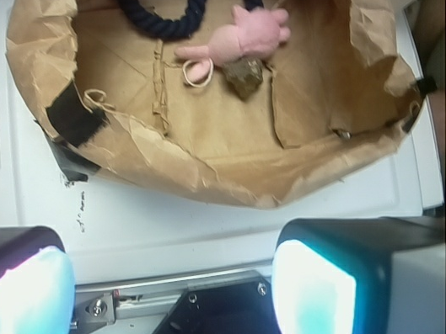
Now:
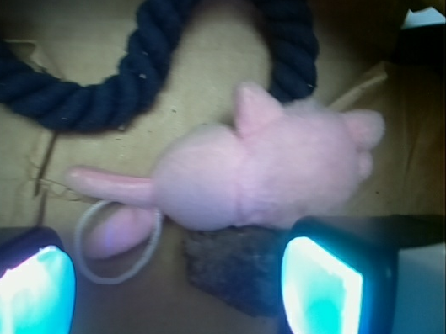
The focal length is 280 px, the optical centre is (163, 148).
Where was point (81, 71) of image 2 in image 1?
[170, 15]
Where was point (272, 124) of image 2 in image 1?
[246, 16]
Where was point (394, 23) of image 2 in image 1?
out of view
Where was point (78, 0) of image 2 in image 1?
out of view
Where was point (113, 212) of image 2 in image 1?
[192, 65]
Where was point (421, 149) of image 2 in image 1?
[316, 27]
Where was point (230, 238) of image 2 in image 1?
[239, 60]
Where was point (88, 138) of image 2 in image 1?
[176, 42]
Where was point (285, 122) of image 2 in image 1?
[249, 14]
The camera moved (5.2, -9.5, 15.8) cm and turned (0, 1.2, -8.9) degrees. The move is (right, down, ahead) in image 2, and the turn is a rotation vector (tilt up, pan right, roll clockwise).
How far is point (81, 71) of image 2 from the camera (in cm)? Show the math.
In image 1: (170, 15)
Lens distortion: small
Without the rotation = (170, 15) rotated by (0, -1.2, 8.9) degrees = (185, 17)
Disparity in x = 185 - 81 = 104 px
Pixels from centre = 185 - 163 = 22 px
Depth = (focal length · move right - pixels from centre · move ahead) / disparity = (280 · 5.2 - 22 · 15.8) / 104 = (1456 - 347.6) / 104 = 1108.4 / 104 = 10.7 cm
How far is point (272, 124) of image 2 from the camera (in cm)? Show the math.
In image 1: (246, 16)
Lens distortion: small
Without the rotation = (246, 16) rotated by (0, -1.2, 8.9) degrees = (259, 31)
Disparity in y = 31 - 124 = -93 px
Pixels from centre = 31 - 148 = -117 px
Depth = (focal length · move down - pixels from centre · move ahead) / disparity = (280 · (-9.5) - (-117) · 15.8) / (-93) = (-2660 - (-1848.6)) / (-93) = -811.4 / (-93) = 8.7 cm
